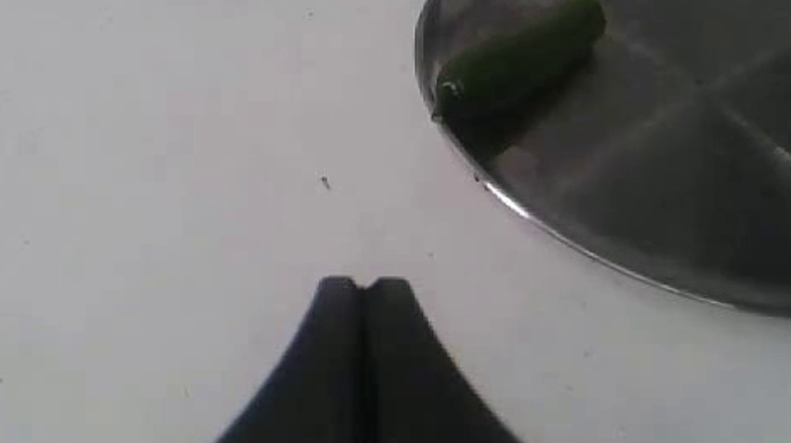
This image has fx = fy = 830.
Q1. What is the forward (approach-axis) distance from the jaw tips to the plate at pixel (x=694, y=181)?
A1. The axial distance from the jaws to the plate at pixel (x=694, y=181) is 19.6 cm.

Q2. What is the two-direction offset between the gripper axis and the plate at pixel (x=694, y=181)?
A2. The alignment correction needed for the plate at pixel (x=694, y=181) in the gripper's frame is 13.1 cm right and 6.6 cm down.

